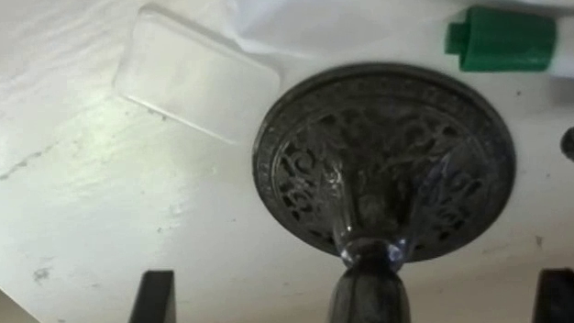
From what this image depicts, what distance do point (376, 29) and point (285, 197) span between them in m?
0.081

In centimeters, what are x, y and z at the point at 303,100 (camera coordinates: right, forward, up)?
(0.5, 23.4, 2.1)

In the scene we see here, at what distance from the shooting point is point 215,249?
0.982 ft

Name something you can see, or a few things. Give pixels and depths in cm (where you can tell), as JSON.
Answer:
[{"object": "clear flat rectangle", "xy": [196, 73]}, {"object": "green Expo dry-erase marker", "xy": [503, 39], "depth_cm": 19.7}]

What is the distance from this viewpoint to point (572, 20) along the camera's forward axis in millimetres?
197

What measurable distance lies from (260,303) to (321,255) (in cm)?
4.8

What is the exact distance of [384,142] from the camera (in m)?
0.231

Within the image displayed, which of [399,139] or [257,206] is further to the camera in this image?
[257,206]

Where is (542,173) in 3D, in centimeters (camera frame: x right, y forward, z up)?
(9.0, 24.6, -0.5)

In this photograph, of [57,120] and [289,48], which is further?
[57,120]

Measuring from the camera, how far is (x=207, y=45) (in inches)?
8.95

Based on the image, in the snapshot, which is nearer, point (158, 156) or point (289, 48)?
point (289, 48)

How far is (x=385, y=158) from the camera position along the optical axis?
0.758 feet

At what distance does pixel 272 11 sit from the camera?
200 millimetres

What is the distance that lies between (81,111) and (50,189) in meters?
0.051

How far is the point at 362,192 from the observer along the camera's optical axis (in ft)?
0.750

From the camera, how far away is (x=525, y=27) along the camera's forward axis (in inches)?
7.71

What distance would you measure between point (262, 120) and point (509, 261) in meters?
0.117
